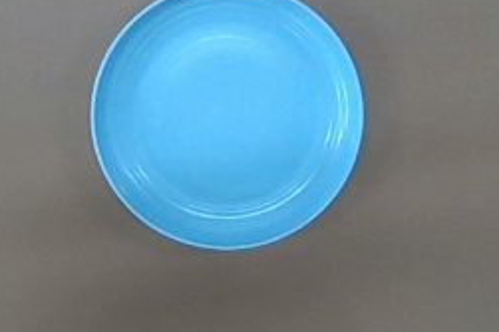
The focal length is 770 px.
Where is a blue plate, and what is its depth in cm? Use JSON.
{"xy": [227, 96], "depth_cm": 57.3}
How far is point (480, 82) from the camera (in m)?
0.584
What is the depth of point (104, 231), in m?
0.590
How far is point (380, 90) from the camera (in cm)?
58.2
